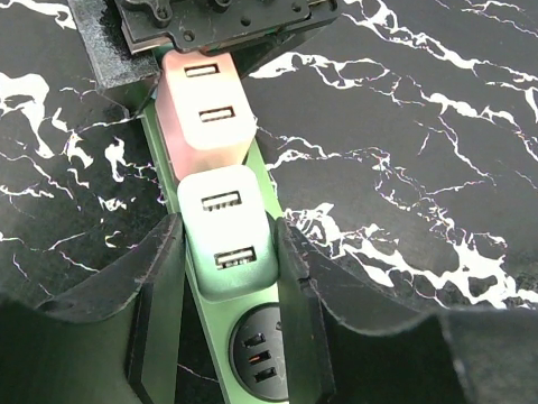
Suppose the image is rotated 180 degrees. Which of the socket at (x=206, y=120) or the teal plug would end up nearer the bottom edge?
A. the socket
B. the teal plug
A.
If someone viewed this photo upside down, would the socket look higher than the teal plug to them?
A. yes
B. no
B.
